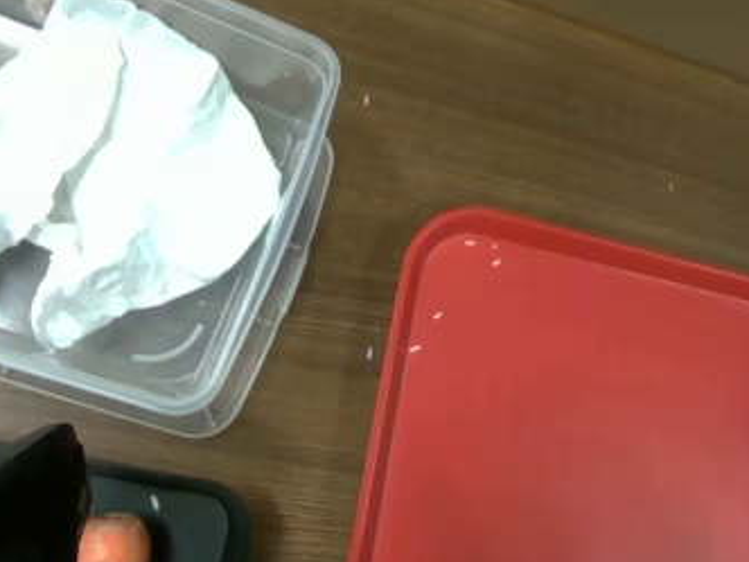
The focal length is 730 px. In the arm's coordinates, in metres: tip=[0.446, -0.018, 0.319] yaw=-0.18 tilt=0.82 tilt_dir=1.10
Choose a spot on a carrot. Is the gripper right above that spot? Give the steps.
Carrot: pixel (113, 560)
Where the gripper would land: (264, 448)
Gap right in the picture ≈ -0.065 m
Gap up in the picture ≈ -0.049 m
Picture right, in the arm's axes = (cos(yaw), sin(yaw)) = (cos(-0.18), sin(-0.18)) = (0.984, -0.179)
Picture up, in the arm's axes = (-sin(yaw), cos(yaw)) = (0.179, 0.984)
Move = gap right × picture right + gap up × picture up = -0.065 × (0.984, -0.179) + (-0.049) × (0.179, 0.984) = (-0.073, -0.037) m
Target = tip + move = (0.446, -0.018) + (-0.073, -0.037) = (0.373, -0.055) m
Distance to move = √((-0.073)² + (-0.037)²) = 0.082 m
Lined up (within 0.02 m)? 0.082 ≥ 0.02, so no
